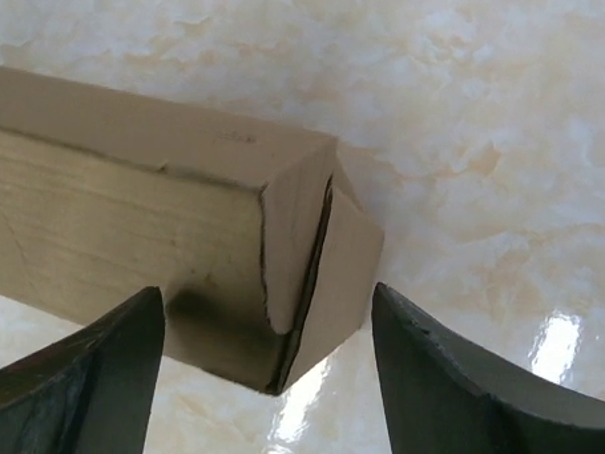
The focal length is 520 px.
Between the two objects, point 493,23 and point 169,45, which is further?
point 169,45

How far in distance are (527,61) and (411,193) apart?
10.2 cm

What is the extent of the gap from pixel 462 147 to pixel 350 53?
0.304ft

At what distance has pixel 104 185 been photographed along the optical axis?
0.15 metres

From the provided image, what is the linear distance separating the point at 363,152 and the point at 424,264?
7.8cm

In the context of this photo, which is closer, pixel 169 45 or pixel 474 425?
pixel 474 425

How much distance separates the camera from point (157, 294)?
136 mm

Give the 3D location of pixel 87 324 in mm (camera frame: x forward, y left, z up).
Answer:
(167, 71, -32)

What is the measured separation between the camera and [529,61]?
311 millimetres

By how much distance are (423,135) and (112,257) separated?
0.726 feet

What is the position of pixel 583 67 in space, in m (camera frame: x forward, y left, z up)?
(0.304, -0.162, 0.092)

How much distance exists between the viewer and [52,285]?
0.544ft

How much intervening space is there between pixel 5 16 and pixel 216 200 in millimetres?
372

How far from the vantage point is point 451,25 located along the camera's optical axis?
0.32 meters

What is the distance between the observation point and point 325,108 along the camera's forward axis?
1.101 ft

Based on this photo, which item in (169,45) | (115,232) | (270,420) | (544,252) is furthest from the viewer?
(169,45)

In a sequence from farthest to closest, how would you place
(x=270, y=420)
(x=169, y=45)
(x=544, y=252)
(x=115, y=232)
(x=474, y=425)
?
(x=169, y=45), (x=270, y=420), (x=544, y=252), (x=115, y=232), (x=474, y=425)

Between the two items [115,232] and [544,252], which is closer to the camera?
[115,232]

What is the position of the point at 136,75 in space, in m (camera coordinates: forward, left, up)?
(0.368, 0.119, 0.109)

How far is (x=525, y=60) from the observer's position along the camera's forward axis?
0.31 meters

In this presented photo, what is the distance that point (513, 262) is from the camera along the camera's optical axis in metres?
0.30

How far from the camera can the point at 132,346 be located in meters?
0.11
